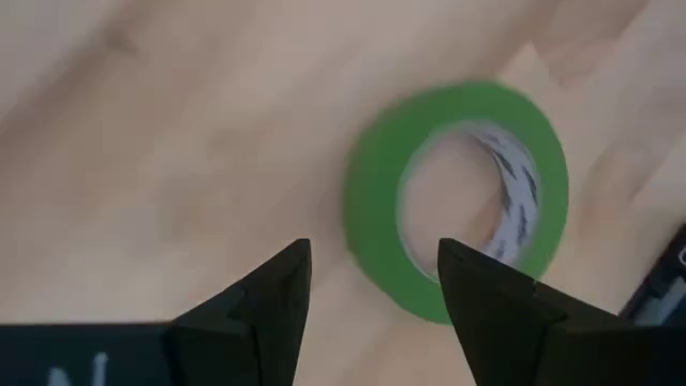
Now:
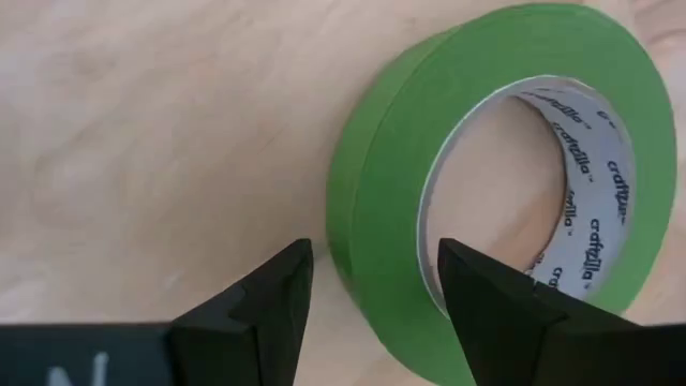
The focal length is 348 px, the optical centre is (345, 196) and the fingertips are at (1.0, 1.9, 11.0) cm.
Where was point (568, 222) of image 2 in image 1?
[507, 209]
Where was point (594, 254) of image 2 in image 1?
[522, 227]
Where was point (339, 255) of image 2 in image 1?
[350, 243]
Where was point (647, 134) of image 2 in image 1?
[544, 155]
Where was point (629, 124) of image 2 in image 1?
[531, 150]
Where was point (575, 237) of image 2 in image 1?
[511, 218]
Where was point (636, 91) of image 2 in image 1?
[532, 132]
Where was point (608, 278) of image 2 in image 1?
[533, 243]
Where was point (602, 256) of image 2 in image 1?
[527, 228]
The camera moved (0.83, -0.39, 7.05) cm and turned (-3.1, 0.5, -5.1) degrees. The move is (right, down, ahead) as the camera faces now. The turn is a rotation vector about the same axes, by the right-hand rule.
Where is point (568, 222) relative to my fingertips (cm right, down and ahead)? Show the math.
Same point in image 1: (507, 209)
Lens distortion: small
With the camera's turn undone = (507, 209) rotated by (3.1, -0.5, 5.1) degrees = (502, 204)
Parallax in x = 502 - 568 = -66 px
Pixels from centre = 502 - 345 = 157 px
Depth = (focal length * move right - pixels from centre * move ahead) / parallax = (348 * 0.83 - 157 * 7.05) / (-66) = (288.84 - 1106.85) / (-66) = -818.01 / (-66) = 12.4 cm
Right of the camera = (x - centre x) * depth / focal length = (568 - 345) * 12.4 / 348 = 7.9 cm
Down from the camera = (y - centre y) * depth / focal length = (222 - 196) * 12.4 / 348 = 0.9 cm
Offset = (right, down, depth) - fingertips = (7.9, 0.9, 12.4) - (1.0, 1.9, 11.0) = (6.9, -1.0, 1.4) cm
Between the fingers? no
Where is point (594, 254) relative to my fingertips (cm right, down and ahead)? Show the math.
Same point in image 1: (522, 227)
Lens distortion: small
With the camera's turn undone = (522, 227) rotated by (3.1, -0.5, 5.1) degrees = (515, 223)
Parallax in x = 515 - 594 = -79 px
Pixels from centre = 515 - 345 = 170 px
Depth = (focal length * move right - pixels from centre * move ahead) / parallax = (348 * 0.83 - 170 * 7.05) / (-79) = (288.84 - 1198.5) / (-79) = -909.66 / (-79) = 11.5 cm
Right of the camera = (x - centre x) * depth / focal length = (594 - 345) * 11.5 / 348 = 8.2 cm
Down from the camera = (y - centre y) * depth / focal length = (254 - 196) * 11.5 / 348 = 1.9 cm
Offset = (right, down, depth) - fingertips = (8.2, 1.9, 11.5) - (1.0, 1.9, 11.0) = (7.2, 0.0, 0.5) cm
Between the fingers? no
